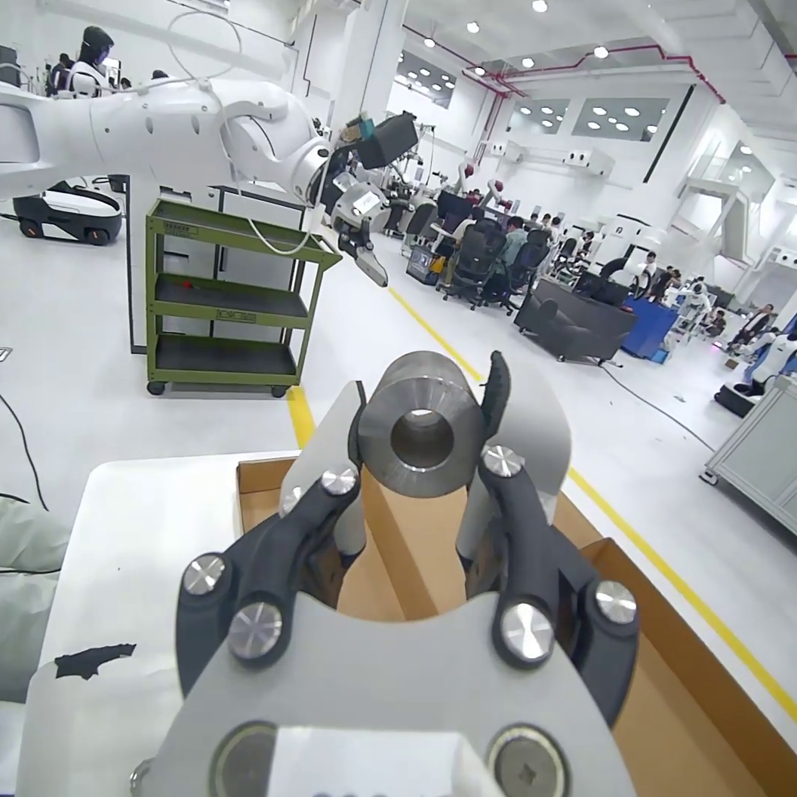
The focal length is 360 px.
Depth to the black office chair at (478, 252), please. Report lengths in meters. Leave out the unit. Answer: 3.269
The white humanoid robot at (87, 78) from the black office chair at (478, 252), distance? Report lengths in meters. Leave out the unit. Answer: 2.992
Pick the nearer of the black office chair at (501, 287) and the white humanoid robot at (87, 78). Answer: white humanoid robot
